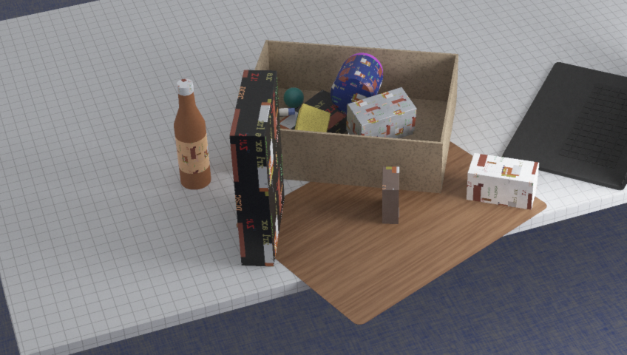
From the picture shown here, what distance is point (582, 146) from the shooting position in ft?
8.70

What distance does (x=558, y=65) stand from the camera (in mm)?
2870

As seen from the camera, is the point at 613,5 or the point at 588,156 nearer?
the point at 588,156

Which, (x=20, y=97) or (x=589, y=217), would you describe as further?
(x=589, y=217)

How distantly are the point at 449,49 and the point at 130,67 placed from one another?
70.2 cm

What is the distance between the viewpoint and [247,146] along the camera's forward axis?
2257mm

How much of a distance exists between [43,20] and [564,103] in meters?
1.21

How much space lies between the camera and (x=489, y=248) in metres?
3.45

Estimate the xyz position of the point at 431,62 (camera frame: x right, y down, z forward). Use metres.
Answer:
(0.241, -0.235, 2.743)

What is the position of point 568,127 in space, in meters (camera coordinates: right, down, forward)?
(0.513, -0.100, 2.700)

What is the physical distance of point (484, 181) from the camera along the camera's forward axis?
8.250ft

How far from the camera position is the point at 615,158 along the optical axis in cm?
261.7

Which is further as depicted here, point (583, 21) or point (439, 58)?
point (583, 21)

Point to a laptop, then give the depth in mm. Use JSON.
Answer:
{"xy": [577, 126], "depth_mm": 2700}

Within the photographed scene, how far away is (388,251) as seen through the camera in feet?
8.04

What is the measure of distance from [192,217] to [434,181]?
46.4 cm

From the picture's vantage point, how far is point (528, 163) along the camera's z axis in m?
2.53

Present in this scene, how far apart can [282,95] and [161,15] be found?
44.0 centimetres

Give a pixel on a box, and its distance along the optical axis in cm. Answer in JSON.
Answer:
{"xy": [390, 195], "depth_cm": 246.4}
